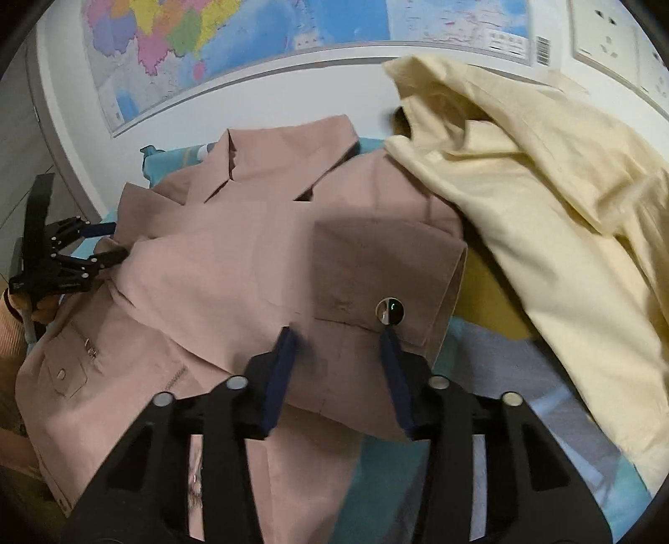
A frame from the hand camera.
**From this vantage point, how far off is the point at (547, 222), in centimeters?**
9.0

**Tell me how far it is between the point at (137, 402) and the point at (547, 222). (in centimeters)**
29.6

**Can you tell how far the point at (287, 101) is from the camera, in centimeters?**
26.7

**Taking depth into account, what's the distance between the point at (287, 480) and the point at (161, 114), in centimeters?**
54.7

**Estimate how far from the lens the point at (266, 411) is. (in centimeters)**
6.5

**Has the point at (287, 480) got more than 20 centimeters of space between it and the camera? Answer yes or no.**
No

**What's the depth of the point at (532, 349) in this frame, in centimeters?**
12.7

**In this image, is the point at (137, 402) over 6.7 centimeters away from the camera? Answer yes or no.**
Yes

